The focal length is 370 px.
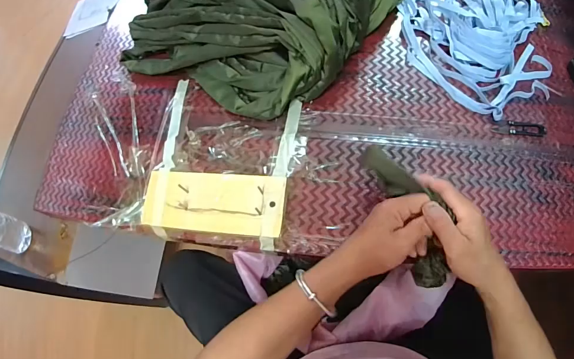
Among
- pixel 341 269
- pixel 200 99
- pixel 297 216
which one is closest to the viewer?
pixel 341 269

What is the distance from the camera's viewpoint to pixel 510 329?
319mm

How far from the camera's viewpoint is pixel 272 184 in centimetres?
48.1

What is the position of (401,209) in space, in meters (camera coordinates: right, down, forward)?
(0.119, 0.031, 0.367)

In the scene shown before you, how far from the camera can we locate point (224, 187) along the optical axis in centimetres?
48.8

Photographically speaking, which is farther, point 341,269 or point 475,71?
point 475,71

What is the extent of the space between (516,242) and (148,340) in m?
1.00

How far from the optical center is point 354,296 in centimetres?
56.0

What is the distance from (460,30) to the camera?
1.697ft

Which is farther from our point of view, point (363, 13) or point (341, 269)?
point (363, 13)

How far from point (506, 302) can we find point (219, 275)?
1.394 ft

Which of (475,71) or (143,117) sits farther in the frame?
(143,117)

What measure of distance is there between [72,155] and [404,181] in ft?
1.79

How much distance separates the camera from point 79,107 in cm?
60.8

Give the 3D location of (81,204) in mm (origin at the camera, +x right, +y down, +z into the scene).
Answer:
(-337, 42, 534)

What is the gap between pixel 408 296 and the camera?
515 millimetres

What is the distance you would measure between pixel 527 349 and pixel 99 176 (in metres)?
0.65

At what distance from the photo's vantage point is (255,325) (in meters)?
0.37

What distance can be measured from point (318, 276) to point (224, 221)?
0.540ft

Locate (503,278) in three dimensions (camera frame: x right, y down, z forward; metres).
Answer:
(0.227, 0.104, 0.326)

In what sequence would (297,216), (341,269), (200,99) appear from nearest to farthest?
(341,269)
(297,216)
(200,99)

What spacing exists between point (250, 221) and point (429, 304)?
307mm

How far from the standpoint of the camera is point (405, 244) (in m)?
0.36
